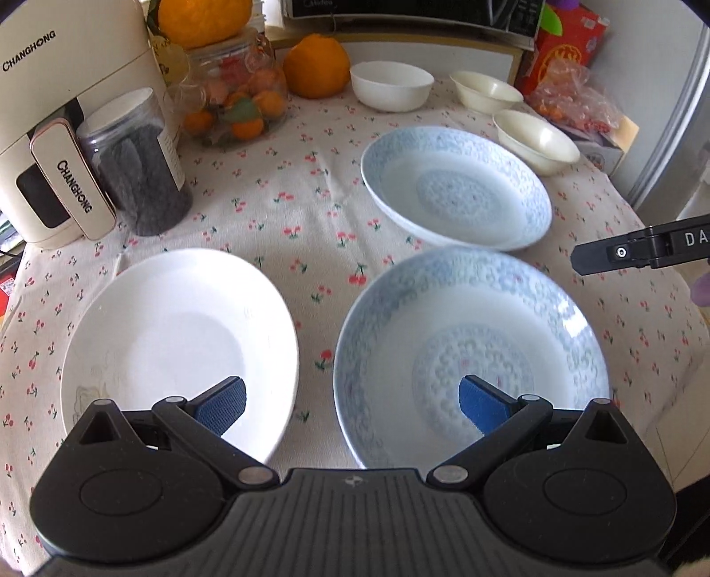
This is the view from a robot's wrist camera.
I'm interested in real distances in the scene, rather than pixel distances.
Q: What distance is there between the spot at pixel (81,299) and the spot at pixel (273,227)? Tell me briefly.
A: 190 millimetres
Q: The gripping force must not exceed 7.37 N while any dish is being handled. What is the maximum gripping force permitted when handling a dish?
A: The maximum permitted gripping force is 7.37 N.
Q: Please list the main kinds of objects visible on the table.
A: The table holds plates, small bowls, oranges, jars and a cream-coloured appliance.
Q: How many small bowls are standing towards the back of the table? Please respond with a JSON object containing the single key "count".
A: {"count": 3}
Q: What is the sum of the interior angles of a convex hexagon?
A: 720 degrees
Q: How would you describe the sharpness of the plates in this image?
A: The plates appear reasonably sharp, with their outlines clearly visible.
